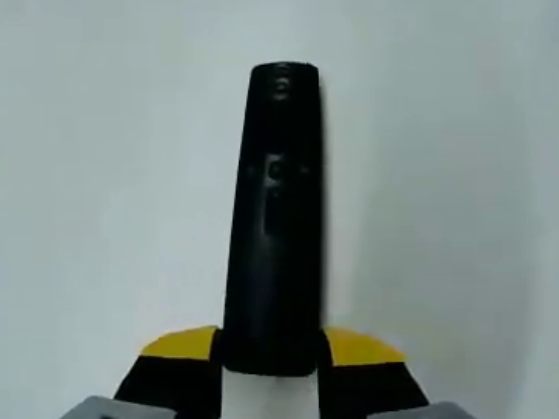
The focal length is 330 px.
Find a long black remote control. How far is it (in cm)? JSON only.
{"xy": [273, 310], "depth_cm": 11.0}
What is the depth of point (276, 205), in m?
0.127
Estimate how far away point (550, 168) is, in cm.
16.4
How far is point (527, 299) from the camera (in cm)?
13.1
